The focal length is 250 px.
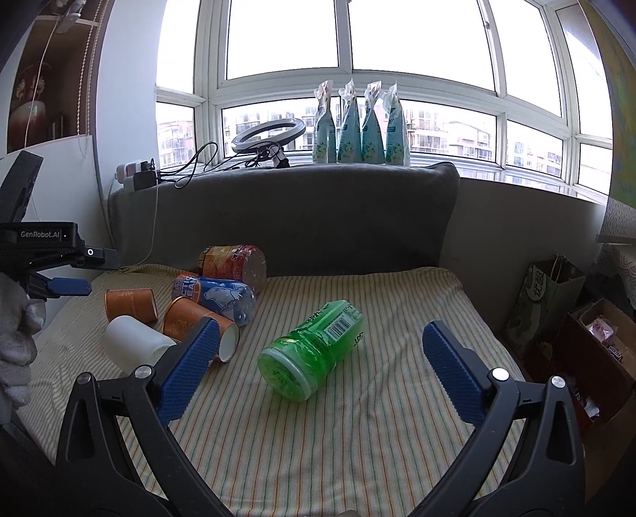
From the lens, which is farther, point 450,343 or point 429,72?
point 429,72

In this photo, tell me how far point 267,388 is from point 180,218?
0.399m

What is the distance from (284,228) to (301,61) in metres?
1.040

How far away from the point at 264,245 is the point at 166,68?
100.8cm

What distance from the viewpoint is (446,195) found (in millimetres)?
417

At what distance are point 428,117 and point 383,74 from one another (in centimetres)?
32.3

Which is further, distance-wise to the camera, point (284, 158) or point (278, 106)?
point (278, 106)

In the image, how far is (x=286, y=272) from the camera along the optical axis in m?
0.492

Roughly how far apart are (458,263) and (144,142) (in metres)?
1.015

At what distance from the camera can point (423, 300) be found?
356 mm

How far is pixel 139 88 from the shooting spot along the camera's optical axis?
52.4cm

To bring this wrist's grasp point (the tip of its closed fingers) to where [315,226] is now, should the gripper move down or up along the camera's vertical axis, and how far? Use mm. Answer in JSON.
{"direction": "up", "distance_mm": 83}

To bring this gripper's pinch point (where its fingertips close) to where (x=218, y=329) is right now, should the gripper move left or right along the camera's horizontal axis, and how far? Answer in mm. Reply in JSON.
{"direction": "left", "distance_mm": 49}

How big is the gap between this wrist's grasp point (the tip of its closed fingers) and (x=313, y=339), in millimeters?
110

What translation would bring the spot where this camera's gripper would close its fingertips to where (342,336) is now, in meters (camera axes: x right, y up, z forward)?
(0.023, -0.052, 0.115)

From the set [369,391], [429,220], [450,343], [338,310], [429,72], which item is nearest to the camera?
[450,343]

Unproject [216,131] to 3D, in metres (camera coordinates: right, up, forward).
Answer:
(-0.546, 0.638, 1.107)

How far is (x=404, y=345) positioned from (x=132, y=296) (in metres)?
0.404

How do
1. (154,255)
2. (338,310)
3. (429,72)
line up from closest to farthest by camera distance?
(338,310)
(154,255)
(429,72)

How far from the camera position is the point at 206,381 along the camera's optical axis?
236 mm

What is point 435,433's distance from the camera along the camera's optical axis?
16.3 centimetres

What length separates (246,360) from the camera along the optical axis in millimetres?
271

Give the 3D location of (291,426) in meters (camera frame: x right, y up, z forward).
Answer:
(-0.026, -0.166, 0.188)

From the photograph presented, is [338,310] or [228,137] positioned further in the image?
[228,137]

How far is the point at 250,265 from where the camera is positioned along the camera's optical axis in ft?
1.230

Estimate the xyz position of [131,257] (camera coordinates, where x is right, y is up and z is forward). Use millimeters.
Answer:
(-499, -15, 512)

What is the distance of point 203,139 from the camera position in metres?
1.085
